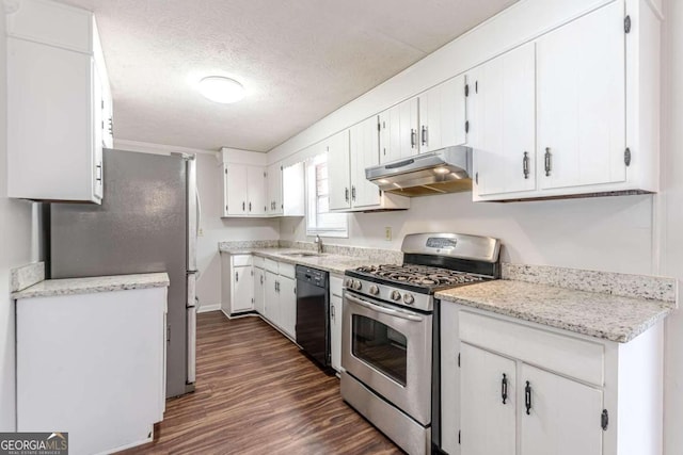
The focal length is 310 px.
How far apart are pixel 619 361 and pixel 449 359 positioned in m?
0.73

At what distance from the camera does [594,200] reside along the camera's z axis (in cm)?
163

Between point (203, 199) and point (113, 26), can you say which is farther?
point (203, 199)

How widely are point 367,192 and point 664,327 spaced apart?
1.97 meters

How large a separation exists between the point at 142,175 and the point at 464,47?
2328 mm

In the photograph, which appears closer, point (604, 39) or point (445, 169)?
point (604, 39)

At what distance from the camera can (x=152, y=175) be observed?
2262 mm

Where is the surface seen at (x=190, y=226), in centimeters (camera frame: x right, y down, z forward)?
(-116, -1, 240)

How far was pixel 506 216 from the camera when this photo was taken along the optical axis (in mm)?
2018

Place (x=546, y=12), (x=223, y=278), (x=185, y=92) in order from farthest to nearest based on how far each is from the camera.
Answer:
1. (x=223, y=278)
2. (x=185, y=92)
3. (x=546, y=12)

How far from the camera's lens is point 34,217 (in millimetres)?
1897

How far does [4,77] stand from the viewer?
1559mm

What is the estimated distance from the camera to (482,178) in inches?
72.9

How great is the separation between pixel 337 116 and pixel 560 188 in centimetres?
229

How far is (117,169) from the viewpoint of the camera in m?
2.15

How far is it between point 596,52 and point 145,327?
2.74 meters

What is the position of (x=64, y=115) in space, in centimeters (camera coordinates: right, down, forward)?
(-151, -61, 171)

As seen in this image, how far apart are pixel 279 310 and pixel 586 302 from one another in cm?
299

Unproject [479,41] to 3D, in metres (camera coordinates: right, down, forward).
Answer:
(0.83, -1.12, 1.89)

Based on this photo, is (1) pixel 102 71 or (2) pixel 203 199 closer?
(1) pixel 102 71

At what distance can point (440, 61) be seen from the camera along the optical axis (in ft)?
7.00

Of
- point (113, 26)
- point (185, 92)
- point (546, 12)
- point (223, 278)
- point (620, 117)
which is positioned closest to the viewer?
point (620, 117)

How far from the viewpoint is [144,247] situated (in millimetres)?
2219
